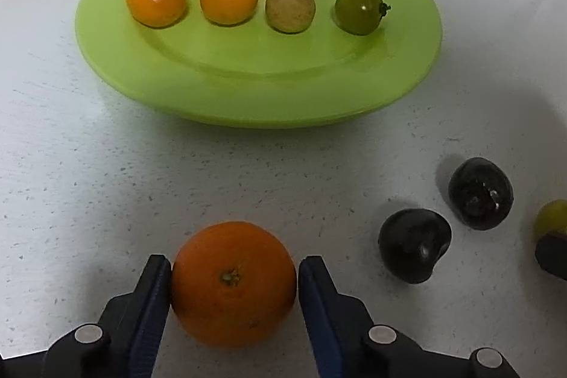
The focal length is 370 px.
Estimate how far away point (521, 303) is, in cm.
11.8
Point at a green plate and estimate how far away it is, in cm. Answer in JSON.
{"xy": [243, 76], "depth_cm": 17.3}
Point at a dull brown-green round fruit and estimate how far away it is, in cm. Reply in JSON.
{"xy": [291, 8], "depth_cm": 17.6}
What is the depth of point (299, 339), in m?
0.121
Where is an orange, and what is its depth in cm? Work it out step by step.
Pixel: (233, 274)
Edge pixels: (171, 284), (295, 284)
Size in pixels = 295 − 171 = 124 px
Physical size ≈ 3.7 cm
Distance = focal length × physical size ÷ size in pixels = 370 × 3.7 ÷ 124 = 11.0 cm
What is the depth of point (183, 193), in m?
0.151
